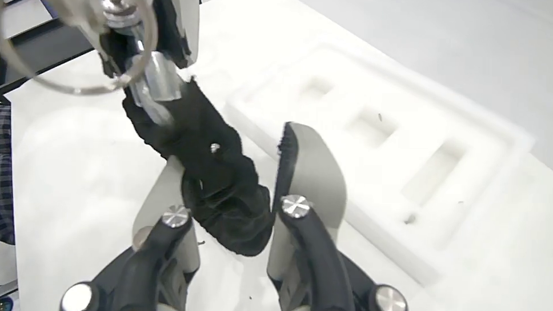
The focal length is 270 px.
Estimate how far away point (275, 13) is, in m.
0.54
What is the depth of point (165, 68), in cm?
8.9
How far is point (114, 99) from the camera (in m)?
0.47
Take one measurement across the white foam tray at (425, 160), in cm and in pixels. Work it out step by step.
Real size ≈ 30.4 cm
Opposite edges: (269, 71), (482, 214)
Size in the image = √((482 − 269)² + (214 − 71)²) = 257 px
